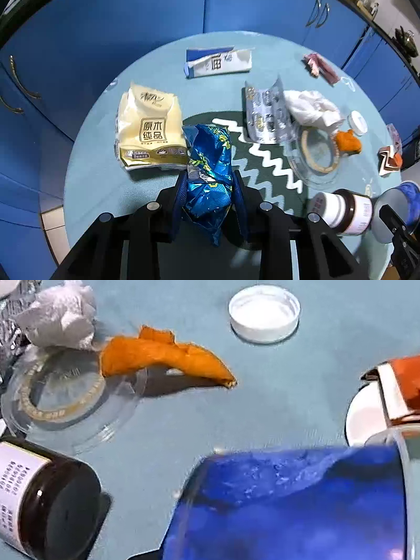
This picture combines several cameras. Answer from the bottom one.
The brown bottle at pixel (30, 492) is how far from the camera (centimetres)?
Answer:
The depth is 11.7 centimetres.
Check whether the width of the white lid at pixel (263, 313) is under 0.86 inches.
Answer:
Nope
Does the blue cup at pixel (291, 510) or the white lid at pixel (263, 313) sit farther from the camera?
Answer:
The white lid is farther.
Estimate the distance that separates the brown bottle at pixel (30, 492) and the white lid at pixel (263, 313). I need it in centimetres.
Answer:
They're about 15.6 centimetres apart.
